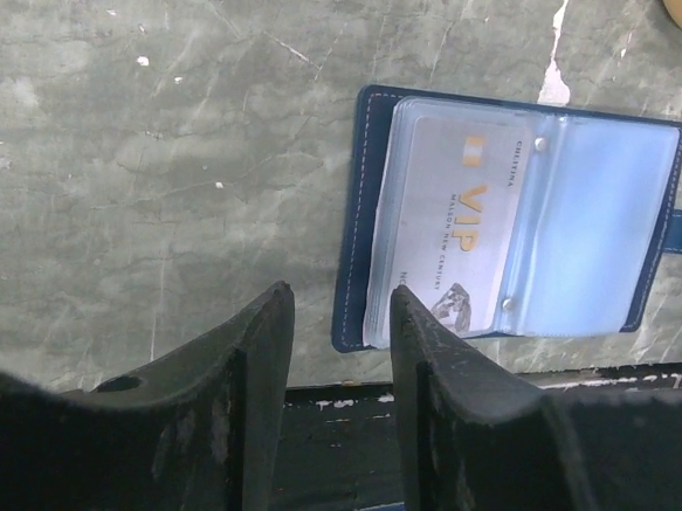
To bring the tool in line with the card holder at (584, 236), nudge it right.
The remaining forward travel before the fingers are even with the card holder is 58 millimetres.
